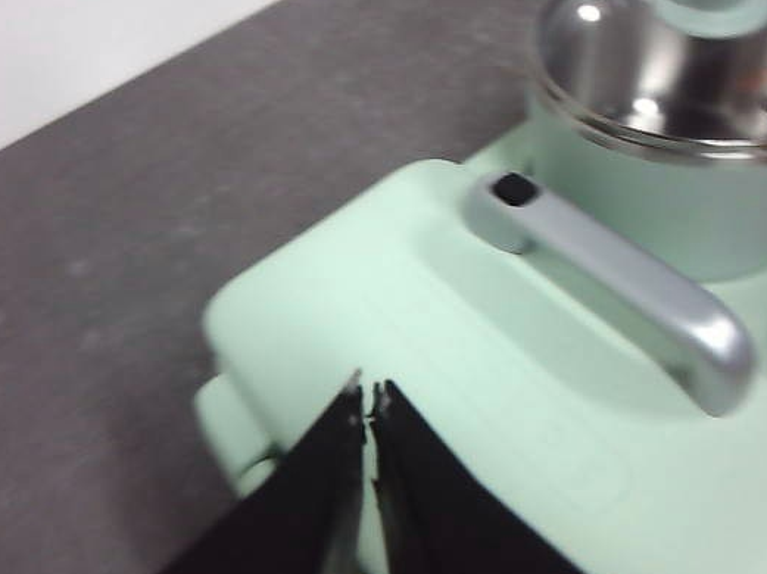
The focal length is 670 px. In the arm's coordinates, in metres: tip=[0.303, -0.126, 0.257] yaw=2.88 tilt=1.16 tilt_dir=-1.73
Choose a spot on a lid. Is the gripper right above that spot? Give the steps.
Lid: pixel (677, 52)
Spot straight below the gripper: below the picture
Error right in the picture: about 0.138 m
Error up in the picture: about 0.231 m
Picture right, in the arm's axes = (cos(yaw), sin(yaw)) = (cos(2.88), sin(2.88)) = (-0.966, 0.259)
Picture up, in the arm's axes = (-sin(yaw), cos(yaw)) = (-0.259, -0.966)
Move = error right * picture right + error up * picture up = 0.138 * (-0.966, 0.259) + 0.231 * (-0.259, -0.966) = (-0.193, -0.187) m
New position = tip + move = (0.303, -0.126) + (-0.193, -0.187) = (0.110, -0.313) m
Length of the move = sqrt((-0.193)^2 + (-0.187)^2) = 0.269 m
Lined up (within 0.02 m)? 0.269 >= 0.02, so no
